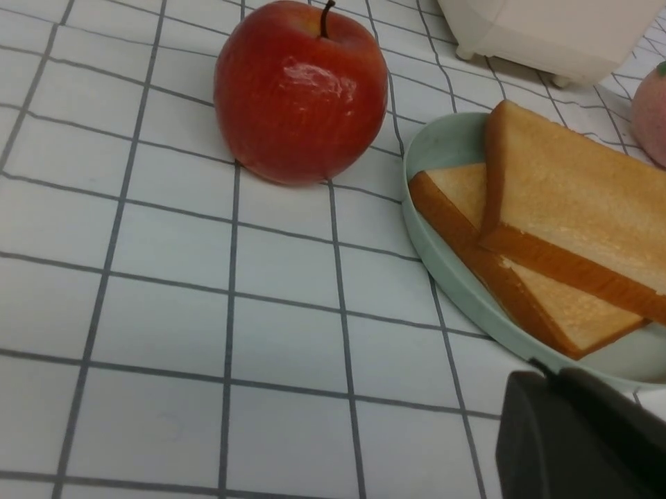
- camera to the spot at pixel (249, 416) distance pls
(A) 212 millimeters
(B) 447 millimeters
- (A) 212 millimeters
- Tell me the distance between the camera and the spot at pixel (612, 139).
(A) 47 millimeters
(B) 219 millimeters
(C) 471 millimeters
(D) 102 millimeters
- (C) 471 millimeters
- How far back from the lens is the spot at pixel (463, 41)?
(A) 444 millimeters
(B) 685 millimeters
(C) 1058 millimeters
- (A) 444 millimeters
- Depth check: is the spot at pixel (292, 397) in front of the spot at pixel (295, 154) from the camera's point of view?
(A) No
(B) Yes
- (B) Yes
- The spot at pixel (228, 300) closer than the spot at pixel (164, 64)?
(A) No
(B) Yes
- (B) Yes
